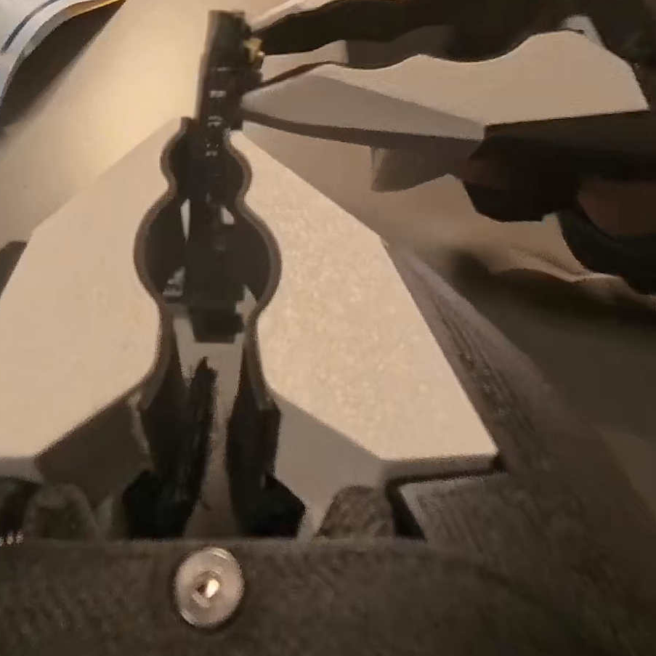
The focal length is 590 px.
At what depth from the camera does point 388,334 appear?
8.5 centimetres

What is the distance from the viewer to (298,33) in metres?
0.15

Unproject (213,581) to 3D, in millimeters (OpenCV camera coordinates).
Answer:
(-11, 21, 58)

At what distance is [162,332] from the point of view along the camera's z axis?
0.08 metres

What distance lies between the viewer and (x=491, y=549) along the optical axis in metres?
0.07

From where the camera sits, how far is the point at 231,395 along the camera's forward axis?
18.9 cm

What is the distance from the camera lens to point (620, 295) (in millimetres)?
287

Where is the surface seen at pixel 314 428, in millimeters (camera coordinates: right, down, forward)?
(-3, 10, 73)

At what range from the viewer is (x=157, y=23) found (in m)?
0.27

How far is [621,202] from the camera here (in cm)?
21.4

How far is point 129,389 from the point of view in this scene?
0.233ft
